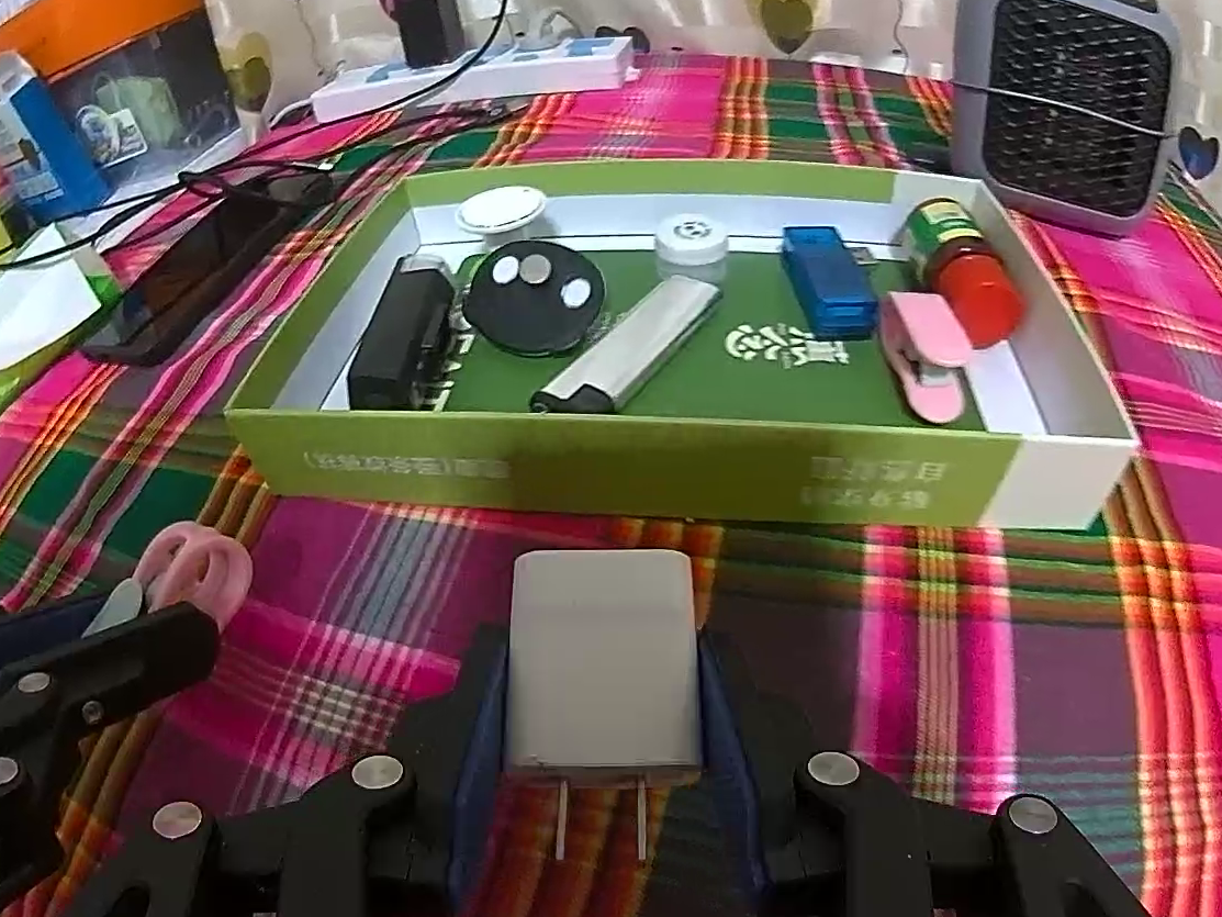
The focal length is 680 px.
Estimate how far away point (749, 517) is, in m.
0.167
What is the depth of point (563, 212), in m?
0.263
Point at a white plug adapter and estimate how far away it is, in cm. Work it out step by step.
Location: (604, 658)
Endpoints: (508, 669), (697, 669)
Size in the image = 697 - 508 = 189 px
Real size ≈ 3.1 cm
Depth = focal length × real size / size in the image = 680 × 3.1 / 189 = 11.2 cm
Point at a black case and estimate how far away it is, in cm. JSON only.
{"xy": [401, 334], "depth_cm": 19.1}
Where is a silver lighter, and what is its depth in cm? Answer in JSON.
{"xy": [629, 345], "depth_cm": 20.3}
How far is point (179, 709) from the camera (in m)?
0.146
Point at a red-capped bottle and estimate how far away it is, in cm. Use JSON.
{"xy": [964, 263], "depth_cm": 19.2}
